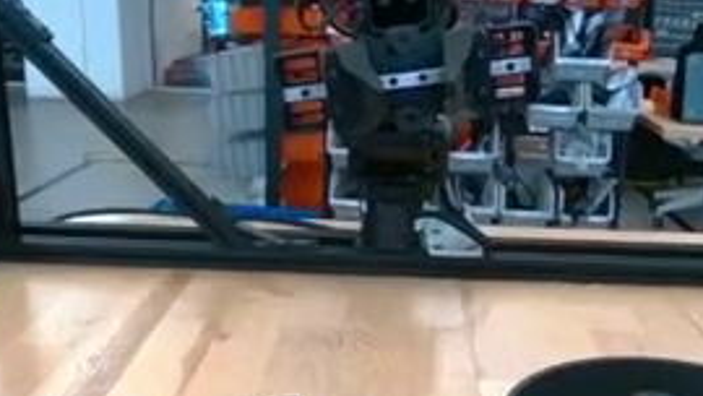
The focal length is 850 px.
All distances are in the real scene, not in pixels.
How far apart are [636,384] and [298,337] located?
0.912ft

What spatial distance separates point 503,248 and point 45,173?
3104 mm

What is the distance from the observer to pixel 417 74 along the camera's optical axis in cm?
59.0

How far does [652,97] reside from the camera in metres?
2.349

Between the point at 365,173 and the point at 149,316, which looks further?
the point at 365,173

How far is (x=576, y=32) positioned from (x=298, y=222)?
5.122 feet

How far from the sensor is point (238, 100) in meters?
2.738

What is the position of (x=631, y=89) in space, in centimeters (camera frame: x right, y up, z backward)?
(73.3, 27.9, -221.3)

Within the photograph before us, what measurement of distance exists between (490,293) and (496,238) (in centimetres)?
10.9

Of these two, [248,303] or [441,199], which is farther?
[441,199]

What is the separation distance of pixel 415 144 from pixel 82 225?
330 millimetres

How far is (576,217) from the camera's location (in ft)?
7.485

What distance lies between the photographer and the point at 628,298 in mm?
701

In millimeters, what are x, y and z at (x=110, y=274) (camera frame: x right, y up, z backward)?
(-209, -68, -739)

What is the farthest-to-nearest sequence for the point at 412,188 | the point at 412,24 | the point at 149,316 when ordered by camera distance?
1. the point at 412,188
2. the point at 149,316
3. the point at 412,24

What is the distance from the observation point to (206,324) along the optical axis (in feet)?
2.083

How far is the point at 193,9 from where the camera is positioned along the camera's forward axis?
5.203 m

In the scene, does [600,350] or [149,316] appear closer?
[600,350]

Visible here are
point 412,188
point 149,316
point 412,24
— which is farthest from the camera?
point 412,188

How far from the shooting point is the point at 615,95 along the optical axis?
2.212m

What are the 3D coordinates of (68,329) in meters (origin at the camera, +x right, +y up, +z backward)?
(-0.207, -0.097, -0.619)

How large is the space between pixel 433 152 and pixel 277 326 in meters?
0.208

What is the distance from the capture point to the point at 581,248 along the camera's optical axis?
78.7 centimetres
